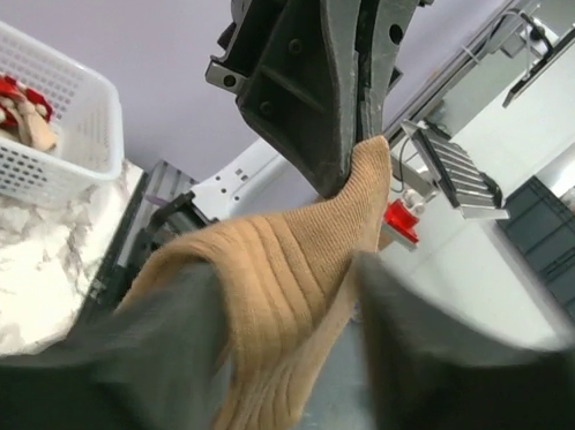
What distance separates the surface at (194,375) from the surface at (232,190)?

17.8 inches.

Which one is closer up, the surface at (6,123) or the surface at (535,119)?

The surface at (6,123).

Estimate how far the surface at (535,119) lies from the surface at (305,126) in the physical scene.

117.1 inches.

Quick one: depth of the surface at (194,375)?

4.2 inches.

